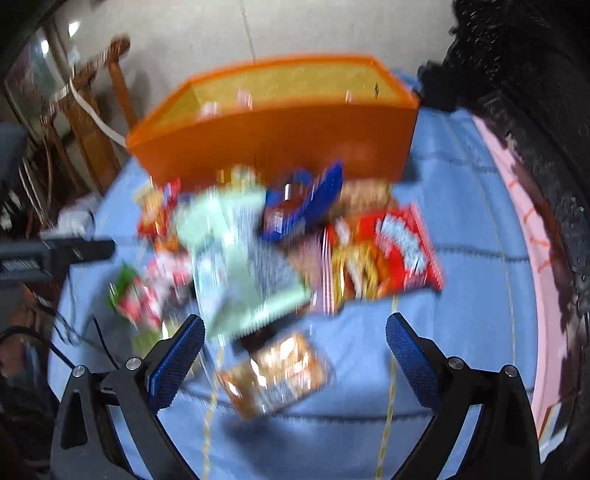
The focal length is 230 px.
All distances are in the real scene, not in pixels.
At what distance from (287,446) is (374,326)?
0.135m

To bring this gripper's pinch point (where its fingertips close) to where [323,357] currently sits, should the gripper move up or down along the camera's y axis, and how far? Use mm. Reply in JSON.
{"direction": "down", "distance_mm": 55}

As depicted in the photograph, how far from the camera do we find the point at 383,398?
0.153 meters

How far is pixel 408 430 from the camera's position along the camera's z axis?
132 millimetres

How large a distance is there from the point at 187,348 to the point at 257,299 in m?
0.080

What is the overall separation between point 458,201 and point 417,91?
1.003 ft

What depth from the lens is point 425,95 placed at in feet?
1.098

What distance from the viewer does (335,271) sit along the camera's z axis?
0.192 meters

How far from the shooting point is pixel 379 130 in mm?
190

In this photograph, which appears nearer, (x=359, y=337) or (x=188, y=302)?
(x=359, y=337)

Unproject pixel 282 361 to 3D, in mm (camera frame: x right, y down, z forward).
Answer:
(-10, 84, 159)

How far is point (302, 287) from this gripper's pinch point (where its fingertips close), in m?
0.054

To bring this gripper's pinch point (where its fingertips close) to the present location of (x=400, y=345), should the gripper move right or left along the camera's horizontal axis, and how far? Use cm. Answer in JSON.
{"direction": "right", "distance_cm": 4.9}

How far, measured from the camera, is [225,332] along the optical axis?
15.8cm

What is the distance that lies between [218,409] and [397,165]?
1.026ft

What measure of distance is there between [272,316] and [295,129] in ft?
0.560

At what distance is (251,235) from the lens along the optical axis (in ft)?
0.512

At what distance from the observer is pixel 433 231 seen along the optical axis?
0.222 meters

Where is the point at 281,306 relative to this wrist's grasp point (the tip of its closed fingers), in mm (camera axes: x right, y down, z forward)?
(-13, 6, 39)

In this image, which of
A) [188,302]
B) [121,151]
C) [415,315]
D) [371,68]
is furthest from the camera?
[121,151]

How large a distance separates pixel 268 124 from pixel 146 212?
183mm

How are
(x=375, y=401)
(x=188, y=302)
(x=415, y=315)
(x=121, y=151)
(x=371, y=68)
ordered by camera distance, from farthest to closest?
1. (x=121, y=151)
2. (x=371, y=68)
3. (x=188, y=302)
4. (x=415, y=315)
5. (x=375, y=401)

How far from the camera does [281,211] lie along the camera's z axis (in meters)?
0.173

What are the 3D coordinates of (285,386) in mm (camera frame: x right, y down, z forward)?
(-8, 101, 148)

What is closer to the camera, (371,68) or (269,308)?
(269,308)

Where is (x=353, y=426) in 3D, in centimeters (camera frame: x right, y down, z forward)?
(4.8, 14.7, 14.5)

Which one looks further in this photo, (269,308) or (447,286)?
(447,286)
